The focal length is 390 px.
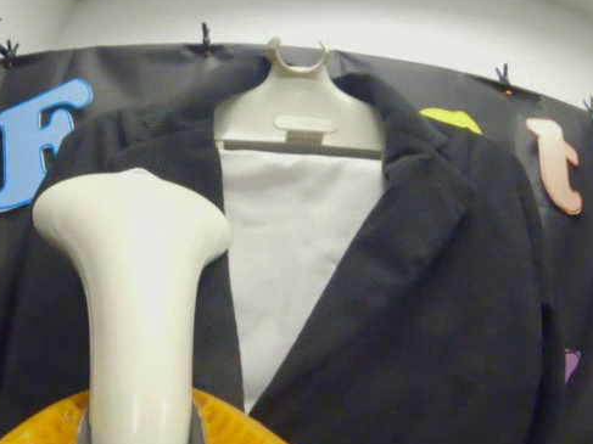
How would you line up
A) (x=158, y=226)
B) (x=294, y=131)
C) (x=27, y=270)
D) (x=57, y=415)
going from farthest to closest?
1. (x=294, y=131)
2. (x=27, y=270)
3. (x=158, y=226)
4. (x=57, y=415)

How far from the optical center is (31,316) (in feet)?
0.593

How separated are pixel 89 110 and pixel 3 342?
0.776 meters

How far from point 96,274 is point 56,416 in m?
0.058

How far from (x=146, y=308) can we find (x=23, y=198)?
0.691 meters

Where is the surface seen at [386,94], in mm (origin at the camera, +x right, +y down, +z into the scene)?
(83, -117, 306)

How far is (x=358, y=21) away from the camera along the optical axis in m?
1.265

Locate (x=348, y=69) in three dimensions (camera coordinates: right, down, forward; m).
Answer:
(0.163, -0.429, 0.927)

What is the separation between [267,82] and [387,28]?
1.202m

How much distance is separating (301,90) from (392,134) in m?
0.091

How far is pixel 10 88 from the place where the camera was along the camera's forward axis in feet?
2.538

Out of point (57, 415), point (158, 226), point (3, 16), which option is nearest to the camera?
point (57, 415)

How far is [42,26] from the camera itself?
1.343 meters

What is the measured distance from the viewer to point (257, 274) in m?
0.220

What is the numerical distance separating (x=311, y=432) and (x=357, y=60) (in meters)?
0.994

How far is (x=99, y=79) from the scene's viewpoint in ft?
2.738

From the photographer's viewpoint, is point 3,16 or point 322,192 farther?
point 3,16

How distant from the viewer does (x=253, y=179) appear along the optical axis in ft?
0.816

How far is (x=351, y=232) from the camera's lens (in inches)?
9.11

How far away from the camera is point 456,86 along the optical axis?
924 mm

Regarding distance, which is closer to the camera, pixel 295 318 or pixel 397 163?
pixel 295 318

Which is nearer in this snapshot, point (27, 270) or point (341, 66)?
point (27, 270)

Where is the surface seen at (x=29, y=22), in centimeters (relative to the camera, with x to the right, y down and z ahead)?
(-108.4, -109.0, 125.2)
